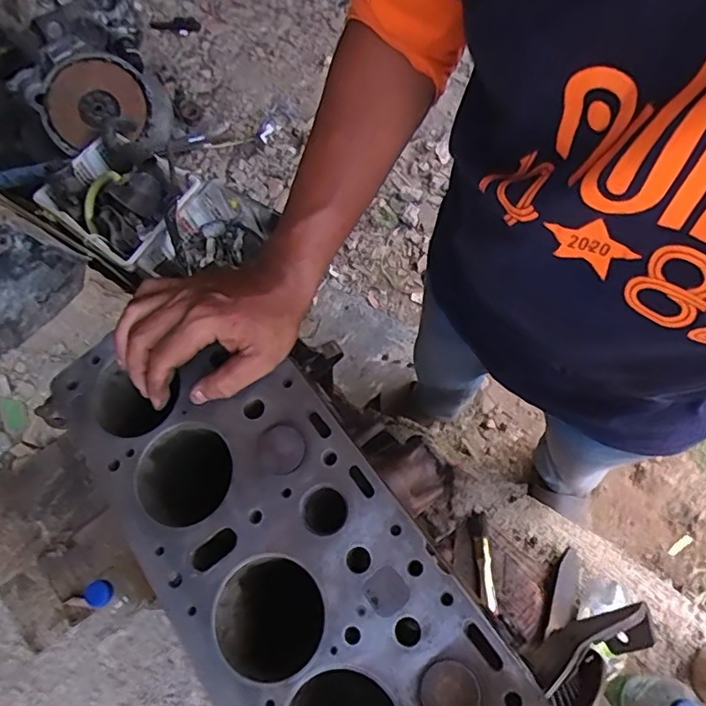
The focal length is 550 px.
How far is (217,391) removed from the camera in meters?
0.418

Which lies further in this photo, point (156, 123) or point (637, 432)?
point (156, 123)

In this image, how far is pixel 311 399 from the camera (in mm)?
437

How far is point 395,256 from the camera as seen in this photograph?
177.5 centimetres

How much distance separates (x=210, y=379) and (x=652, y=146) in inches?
12.46

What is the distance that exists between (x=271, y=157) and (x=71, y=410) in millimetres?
1773

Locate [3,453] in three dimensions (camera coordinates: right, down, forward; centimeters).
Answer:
(-61.0, 17.5, 95.9)

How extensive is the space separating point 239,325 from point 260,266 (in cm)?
5.8

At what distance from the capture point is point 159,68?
2.150m

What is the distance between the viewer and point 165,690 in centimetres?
84.6

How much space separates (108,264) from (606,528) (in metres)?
1.431

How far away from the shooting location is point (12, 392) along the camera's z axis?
102.1 cm

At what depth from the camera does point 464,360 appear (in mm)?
900

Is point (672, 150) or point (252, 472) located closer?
point (672, 150)

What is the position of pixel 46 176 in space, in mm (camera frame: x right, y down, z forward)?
(-931, -534, 1664)

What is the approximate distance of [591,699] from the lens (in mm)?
476

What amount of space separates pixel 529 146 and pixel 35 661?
1.004 m

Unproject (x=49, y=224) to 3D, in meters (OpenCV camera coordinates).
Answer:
(-0.848, -0.359, 1.533)

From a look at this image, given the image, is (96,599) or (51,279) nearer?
(96,599)

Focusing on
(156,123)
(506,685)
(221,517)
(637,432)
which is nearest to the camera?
(506,685)

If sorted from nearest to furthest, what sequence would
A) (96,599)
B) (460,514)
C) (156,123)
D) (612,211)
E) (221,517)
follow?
1. (612,211)
2. (221,517)
3. (96,599)
4. (460,514)
5. (156,123)

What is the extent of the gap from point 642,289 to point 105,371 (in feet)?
1.371

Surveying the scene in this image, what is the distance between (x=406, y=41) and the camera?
39.8cm
